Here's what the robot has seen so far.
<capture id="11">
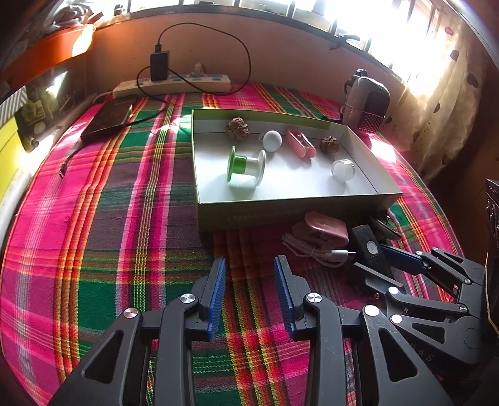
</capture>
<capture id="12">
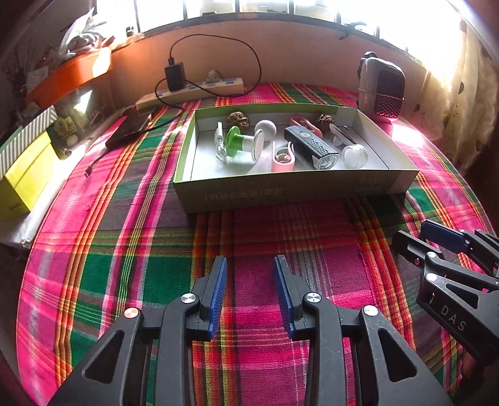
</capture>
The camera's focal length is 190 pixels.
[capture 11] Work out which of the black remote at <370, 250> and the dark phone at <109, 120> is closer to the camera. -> the black remote
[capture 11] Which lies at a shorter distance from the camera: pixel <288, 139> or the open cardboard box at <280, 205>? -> the open cardboard box at <280, 205>
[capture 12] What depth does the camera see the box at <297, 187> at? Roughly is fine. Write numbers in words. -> one hundred forty-five millimetres
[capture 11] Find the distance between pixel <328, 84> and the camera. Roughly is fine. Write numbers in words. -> four hundred sixty-six millimetres
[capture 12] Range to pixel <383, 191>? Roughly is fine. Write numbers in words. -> one hundred sixty-one millimetres
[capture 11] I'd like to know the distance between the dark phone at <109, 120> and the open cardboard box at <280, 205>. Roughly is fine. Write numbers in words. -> two hundred seventy-seven millimetres
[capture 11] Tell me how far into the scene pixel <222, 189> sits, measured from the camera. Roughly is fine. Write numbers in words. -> one hundred seventy-five millimetres
